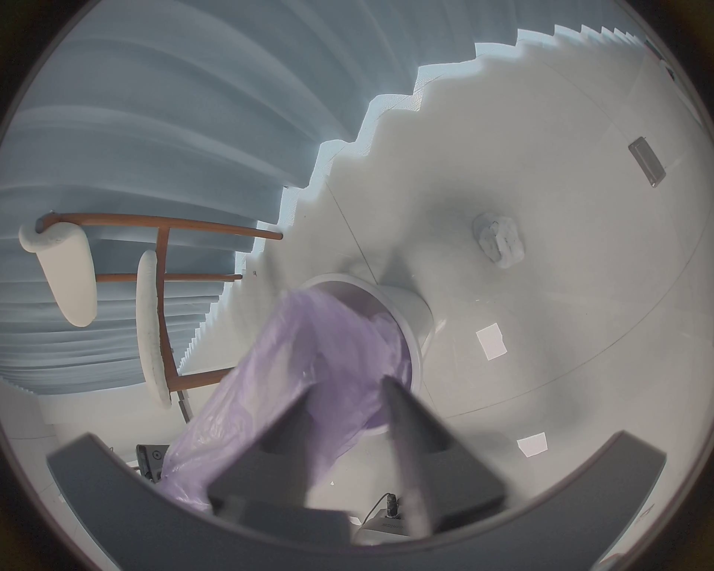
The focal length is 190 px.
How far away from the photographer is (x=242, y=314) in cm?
85.9

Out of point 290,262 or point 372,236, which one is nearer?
point 372,236

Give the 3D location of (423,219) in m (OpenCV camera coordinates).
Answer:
(0.155, -0.155, 0.420)

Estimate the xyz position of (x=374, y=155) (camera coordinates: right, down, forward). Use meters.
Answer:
(0.051, -0.374, 0.487)

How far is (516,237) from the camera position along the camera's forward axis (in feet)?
0.964

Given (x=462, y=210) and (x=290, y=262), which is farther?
(x=290, y=262)

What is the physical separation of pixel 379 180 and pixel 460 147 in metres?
0.223

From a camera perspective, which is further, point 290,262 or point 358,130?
point 290,262

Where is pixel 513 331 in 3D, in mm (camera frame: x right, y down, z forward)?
(316, 91, 319)

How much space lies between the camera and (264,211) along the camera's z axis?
605mm

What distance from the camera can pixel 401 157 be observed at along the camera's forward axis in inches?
17.54

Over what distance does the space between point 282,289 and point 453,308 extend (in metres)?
0.572

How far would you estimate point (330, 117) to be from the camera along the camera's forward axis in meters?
0.385

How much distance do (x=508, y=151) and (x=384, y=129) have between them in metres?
0.341

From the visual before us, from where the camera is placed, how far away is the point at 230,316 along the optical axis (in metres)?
0.915

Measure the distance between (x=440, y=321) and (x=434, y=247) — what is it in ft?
0.539

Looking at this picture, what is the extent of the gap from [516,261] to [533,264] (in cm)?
4.2

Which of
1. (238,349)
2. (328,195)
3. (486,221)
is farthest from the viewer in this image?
(238,349)

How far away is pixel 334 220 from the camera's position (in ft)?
1.837

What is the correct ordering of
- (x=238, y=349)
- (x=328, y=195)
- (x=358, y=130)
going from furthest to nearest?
(x=238, y=349)
(x=328, y=195)
(x=358, y=130)

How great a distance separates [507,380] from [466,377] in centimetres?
8.9

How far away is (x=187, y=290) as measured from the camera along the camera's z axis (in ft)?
2.374

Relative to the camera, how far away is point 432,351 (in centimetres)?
40.7
